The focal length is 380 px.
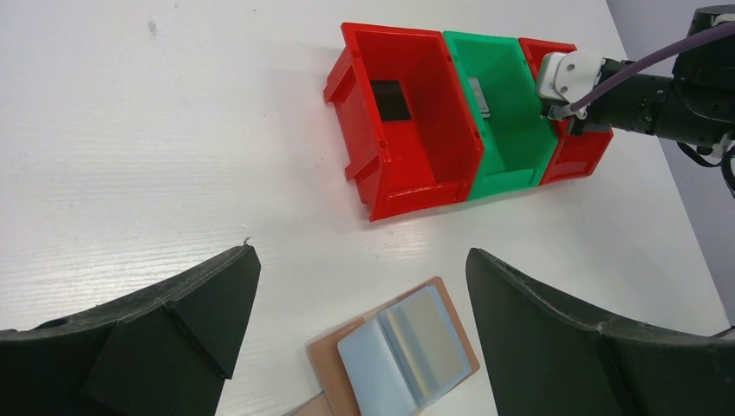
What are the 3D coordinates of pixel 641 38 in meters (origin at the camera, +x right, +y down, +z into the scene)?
(0.552, -0.357, 0.763)

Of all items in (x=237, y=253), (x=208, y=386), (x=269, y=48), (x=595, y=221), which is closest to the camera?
(x=208, y=386)

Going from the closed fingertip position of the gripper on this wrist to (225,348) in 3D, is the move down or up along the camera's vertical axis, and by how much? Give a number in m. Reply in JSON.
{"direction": "down", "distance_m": 0.026}

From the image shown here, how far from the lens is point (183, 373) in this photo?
93 mm

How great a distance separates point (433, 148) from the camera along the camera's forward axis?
42.1 centimetres

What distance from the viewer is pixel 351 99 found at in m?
0.35

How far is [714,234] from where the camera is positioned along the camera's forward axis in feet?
2.19

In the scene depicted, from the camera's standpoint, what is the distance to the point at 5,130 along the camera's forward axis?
270 millimetres

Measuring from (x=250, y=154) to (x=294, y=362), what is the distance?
0.19 metres

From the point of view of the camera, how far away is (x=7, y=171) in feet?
0.87

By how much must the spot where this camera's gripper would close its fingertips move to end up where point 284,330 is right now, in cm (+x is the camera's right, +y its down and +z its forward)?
(-6.9, 8.3, 16.7)

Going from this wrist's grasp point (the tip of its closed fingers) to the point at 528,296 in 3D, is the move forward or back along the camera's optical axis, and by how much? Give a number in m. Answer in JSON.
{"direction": "back", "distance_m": 0.058}

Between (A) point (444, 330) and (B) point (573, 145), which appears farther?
(B) point (573, 145)

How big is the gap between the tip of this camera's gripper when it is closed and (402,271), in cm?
24.0

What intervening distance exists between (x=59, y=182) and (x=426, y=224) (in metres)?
0.32

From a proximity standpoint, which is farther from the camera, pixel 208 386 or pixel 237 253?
pixel 237 253

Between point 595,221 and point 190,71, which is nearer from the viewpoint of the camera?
point 190,71

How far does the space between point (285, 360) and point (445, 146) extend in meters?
0.26

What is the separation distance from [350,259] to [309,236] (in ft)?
0.15

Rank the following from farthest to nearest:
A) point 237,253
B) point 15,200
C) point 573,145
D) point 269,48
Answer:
1. point 573,145
2. point 269,48
3. point 15,200
4. point 237,253

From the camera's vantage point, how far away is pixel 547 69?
13.38 inches

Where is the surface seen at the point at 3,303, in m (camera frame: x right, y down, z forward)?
(-0.241, 0.060, 0.244)

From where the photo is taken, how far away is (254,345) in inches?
11.91

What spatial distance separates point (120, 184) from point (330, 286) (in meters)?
0.19

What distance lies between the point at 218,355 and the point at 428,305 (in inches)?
11.30

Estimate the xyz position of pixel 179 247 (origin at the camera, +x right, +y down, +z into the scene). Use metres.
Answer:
(-0.154, 0.028, 0.299)

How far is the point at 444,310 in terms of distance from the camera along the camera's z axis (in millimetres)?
383
